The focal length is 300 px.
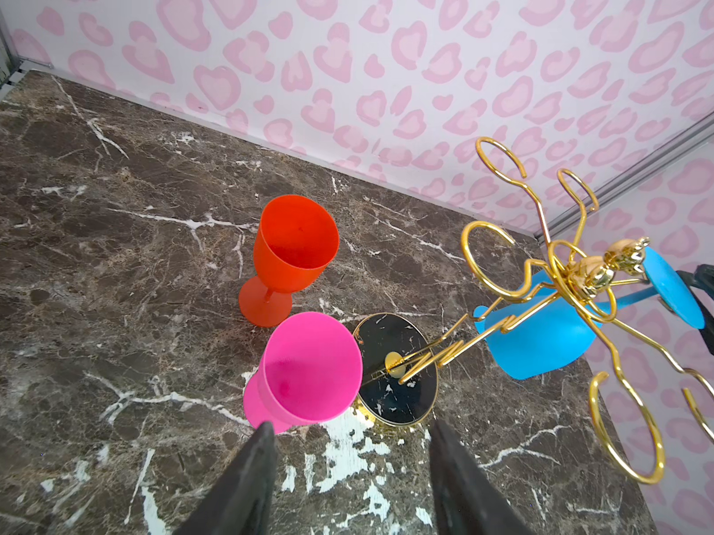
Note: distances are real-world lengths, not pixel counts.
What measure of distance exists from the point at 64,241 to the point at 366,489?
1.508 ft

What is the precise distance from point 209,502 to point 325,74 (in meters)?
0.568

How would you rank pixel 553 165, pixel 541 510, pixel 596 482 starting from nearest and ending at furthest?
pixel 541 510 → pixel 596 482 → pixel 553 165

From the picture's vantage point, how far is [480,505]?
62 mm

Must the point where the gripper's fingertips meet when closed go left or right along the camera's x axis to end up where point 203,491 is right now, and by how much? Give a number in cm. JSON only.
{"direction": "left", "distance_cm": 15.4}

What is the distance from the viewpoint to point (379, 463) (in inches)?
15.50

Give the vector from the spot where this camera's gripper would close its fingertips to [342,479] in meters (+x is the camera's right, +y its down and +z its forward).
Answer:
(-0.015, 0.191, 0.272)

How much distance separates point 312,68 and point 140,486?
567 mm

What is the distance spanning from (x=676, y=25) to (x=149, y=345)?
0.887 metres

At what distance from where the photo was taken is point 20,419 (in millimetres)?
268

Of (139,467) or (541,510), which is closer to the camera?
(139,467)

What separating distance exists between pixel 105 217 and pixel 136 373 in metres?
0.198

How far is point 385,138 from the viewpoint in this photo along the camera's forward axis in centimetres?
61.7

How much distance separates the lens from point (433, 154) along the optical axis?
65.9 cm

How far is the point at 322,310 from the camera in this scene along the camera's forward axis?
46.0 cm

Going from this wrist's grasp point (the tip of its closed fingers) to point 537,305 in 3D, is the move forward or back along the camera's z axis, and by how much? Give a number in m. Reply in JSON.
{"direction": "forward", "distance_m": 0.154}

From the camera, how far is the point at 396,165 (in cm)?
67.4

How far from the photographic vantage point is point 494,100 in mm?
571

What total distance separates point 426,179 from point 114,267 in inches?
24.10

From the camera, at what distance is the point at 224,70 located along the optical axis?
488 mm

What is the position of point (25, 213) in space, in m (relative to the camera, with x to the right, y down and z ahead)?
(-0.390, -0.060, 0.342)

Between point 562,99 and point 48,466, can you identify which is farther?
point 562,99

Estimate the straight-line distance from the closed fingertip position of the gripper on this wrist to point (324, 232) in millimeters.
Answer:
259

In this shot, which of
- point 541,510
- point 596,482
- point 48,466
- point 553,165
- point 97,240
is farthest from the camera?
point 553,165

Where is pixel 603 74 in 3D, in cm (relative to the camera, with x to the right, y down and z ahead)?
(44.3, -32.4, 54.8)

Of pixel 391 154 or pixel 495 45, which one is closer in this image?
pixel 495 45

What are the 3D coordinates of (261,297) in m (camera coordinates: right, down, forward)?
(-0.136, 0.040, 0.421)
